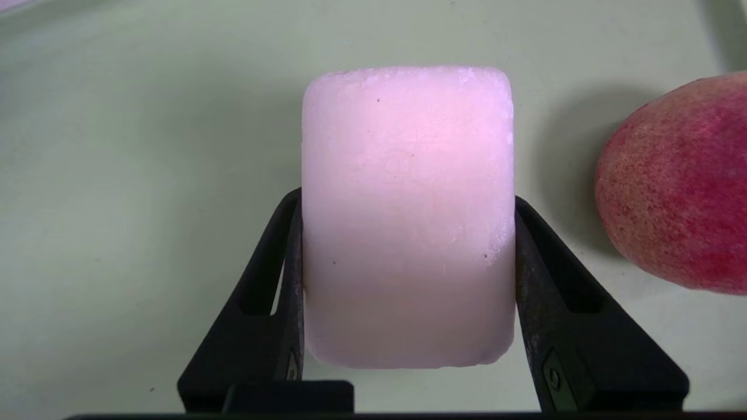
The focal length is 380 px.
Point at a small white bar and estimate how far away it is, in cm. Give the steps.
Location: (407, 146)
Edge pixels: (407, 67), (408, 367)
Size in pixels = √((408 − 407)² + (367 − 67)²) = 300 px
Actual size ≈ 8.7 cm
Depth = focal length × actual size / size in pixels = 380 × 8.7 / 300 = 11.0 cm
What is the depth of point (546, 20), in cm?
16.3
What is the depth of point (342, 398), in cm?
6.4
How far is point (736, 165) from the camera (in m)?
0.099
